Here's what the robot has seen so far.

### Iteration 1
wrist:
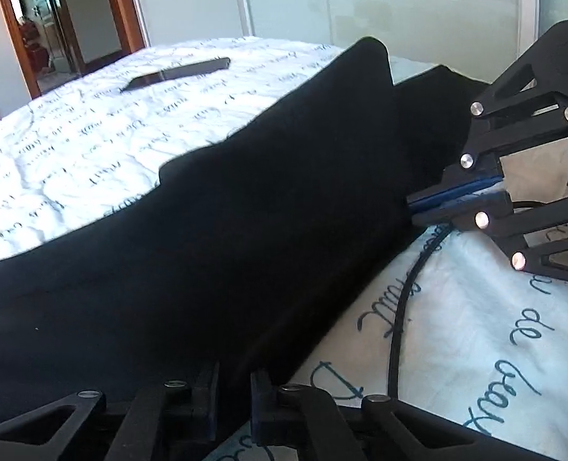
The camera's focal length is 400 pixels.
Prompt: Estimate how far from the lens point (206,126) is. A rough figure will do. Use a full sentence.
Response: The z-distance from the camera to point (206,126) is 14 inches.

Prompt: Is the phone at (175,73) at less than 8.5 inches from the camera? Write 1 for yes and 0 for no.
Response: 0


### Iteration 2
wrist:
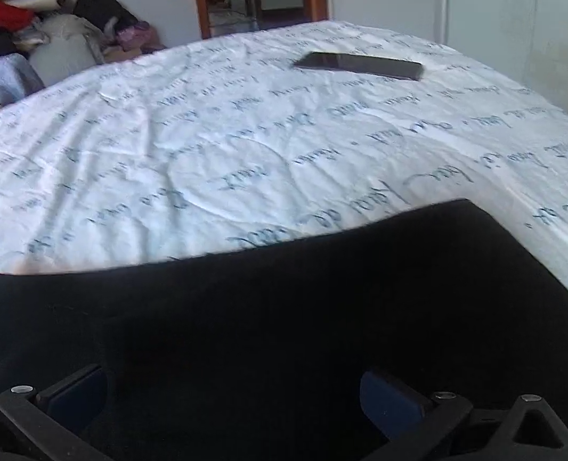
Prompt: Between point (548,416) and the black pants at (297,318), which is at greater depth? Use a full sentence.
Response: As for point (548,416) and the black pants at (297,318), the farther away is the black pants at (297,318).

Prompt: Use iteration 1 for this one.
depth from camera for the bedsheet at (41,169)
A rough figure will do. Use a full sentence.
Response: Seen from the camera, the bedsheet at (41,169) lies at a depth of 13 inches.


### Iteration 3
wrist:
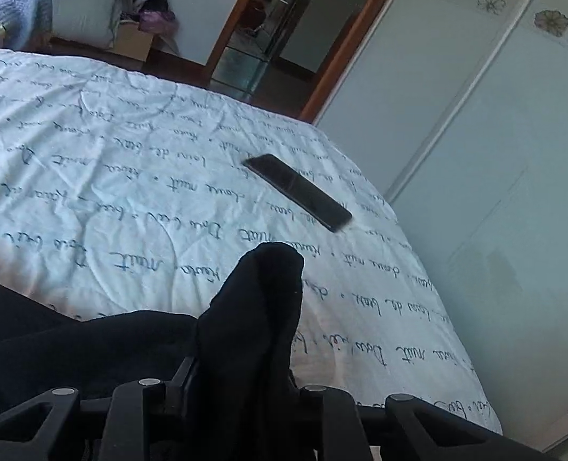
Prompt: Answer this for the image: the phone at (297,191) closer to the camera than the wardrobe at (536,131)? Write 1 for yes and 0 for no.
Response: 1


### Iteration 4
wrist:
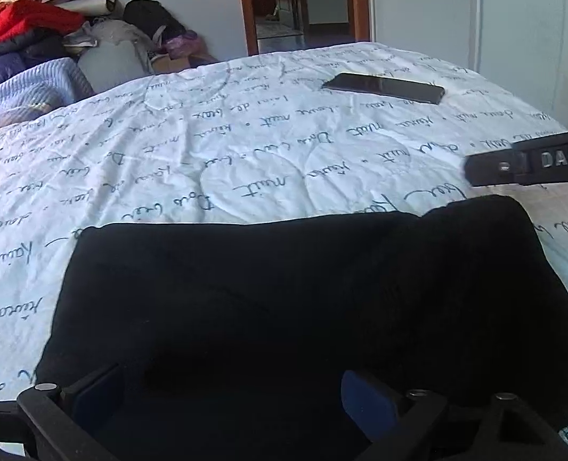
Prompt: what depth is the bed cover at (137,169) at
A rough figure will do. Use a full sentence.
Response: In camera coordinates, the bed cover at (137,169) has a depth of 15 inches.

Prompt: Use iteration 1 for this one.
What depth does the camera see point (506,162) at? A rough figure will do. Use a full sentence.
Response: From the lens, point (506,162) is about 10 inches away.

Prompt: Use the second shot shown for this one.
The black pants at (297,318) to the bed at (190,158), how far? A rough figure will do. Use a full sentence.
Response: Measured point to point, the black pants at (297,318) and the bed at (190,158) are 7 inches apart.

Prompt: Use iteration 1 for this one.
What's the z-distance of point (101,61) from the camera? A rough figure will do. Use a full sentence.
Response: Judging by eye, point (101,61) is 148 inches from the camera.

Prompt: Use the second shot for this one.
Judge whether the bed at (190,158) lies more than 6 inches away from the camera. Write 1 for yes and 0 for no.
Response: 1

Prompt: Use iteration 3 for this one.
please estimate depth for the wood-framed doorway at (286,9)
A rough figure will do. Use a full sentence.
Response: Measured from the camera, the wood-framed doorway at (286,9) is 157 inches away.

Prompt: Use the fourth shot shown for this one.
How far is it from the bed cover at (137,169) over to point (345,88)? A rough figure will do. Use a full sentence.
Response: The Euclidean distance from the bed cover at (137,169) to point (345,88) measures 12 inches.

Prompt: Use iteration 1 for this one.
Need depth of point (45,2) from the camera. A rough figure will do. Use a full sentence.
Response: The picture puts point (45,2) at a depth of 130 inches.

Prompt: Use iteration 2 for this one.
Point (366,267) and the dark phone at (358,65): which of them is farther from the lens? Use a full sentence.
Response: From the camera's viewpoint, the farther of point (366,267) and the dark phone at (358,65) is the dark phone at (358,65).

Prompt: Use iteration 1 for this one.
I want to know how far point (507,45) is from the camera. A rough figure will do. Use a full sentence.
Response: Point (507,45) has a depth from the camera of 23 inches.

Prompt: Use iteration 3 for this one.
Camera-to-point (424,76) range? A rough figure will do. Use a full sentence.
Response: The depth of point (424,76) is 44 inches.

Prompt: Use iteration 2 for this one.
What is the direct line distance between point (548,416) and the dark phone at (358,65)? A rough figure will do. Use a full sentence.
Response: The real-world distance between point (548,416) and the dark phone at (358,65) is approximately 19 inches.

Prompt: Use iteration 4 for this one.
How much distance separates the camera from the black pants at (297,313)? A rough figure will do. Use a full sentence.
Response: From the lens, the black pants at (297,313) are about 8 inches away.

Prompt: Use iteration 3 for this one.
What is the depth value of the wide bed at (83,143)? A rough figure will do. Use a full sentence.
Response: The scene depth at the wide bed at (83,143) is 16 inches.

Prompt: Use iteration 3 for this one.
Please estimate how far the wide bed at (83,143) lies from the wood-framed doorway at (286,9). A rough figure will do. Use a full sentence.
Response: The distance of the wide bed at (83,143) from the wood-framed doorway at (286,9) is about 170 inches.

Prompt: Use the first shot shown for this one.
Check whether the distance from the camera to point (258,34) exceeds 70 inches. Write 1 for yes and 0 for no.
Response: 0

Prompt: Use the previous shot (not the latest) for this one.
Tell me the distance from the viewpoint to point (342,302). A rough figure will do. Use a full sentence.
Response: The depth of point (342,302) is 16 inches.

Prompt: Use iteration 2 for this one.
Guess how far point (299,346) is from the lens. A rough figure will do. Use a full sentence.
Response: The range from the camera to point (299,346) is 7 inches.

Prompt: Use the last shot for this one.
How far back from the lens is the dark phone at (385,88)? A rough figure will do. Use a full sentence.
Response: The distance between the lens and the dark phone at (385,88) is 20 inches.

